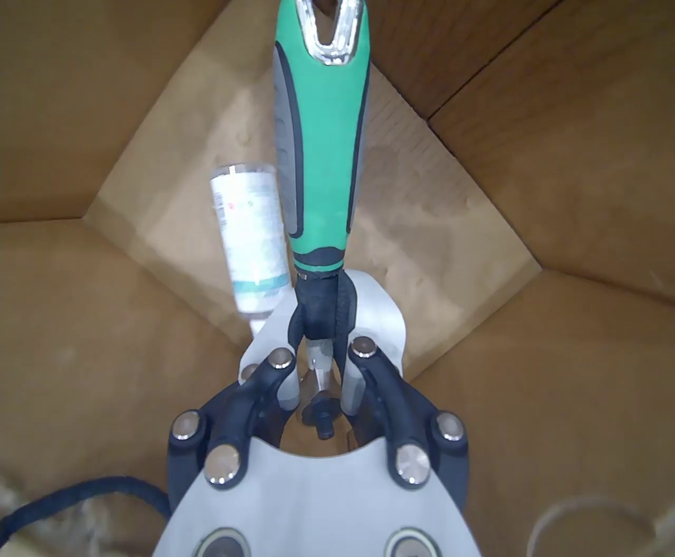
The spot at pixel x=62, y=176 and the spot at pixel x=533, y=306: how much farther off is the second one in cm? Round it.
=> around 4 centimetres
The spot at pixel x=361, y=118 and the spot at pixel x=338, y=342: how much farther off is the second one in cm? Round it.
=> around 4 centimetres
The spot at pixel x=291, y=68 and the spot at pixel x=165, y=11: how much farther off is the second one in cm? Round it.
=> around 5 centimetres
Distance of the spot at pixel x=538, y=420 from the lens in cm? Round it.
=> around 13 centimetres
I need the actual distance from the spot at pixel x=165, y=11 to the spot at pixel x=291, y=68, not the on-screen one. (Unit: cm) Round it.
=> around 12 centimetres
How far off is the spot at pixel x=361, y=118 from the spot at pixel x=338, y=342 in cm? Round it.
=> around 8 centimetres
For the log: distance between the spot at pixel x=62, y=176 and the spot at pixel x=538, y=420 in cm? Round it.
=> around 31 centimetres
